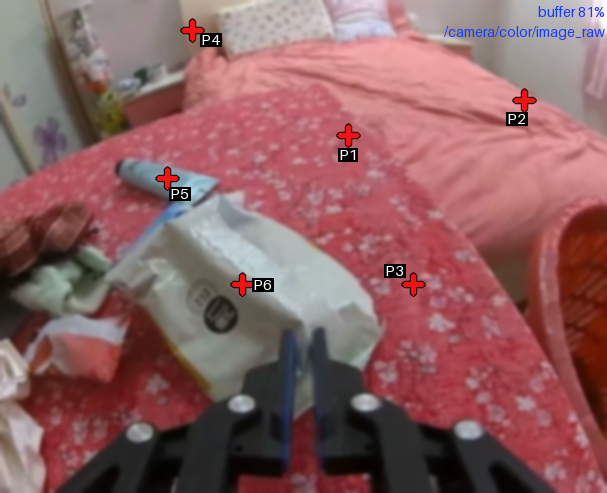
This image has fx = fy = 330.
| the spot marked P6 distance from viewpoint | 126 mm. |
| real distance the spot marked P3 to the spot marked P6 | 89 mm. |
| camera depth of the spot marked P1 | 282 mm. |
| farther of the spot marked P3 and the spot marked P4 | The spot marked P4. |
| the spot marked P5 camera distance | 241 mm. |
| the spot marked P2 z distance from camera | 963 mm. |
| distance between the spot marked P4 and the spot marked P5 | 1931 mm. |
